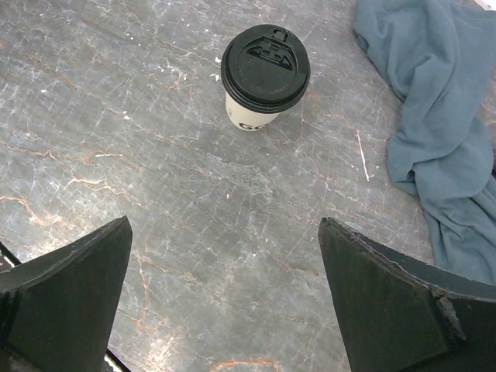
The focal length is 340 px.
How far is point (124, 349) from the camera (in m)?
0.381
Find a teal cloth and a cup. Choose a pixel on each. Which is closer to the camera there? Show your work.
Teal cloth: at (428, 40), depth ~ 41.8 cm
Cup: at (264, 66), depth ~ 32.4 cm
Compare the depths: 32.4 < 41.8
Answer: cup
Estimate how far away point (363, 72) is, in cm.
46.4
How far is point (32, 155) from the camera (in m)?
0.407
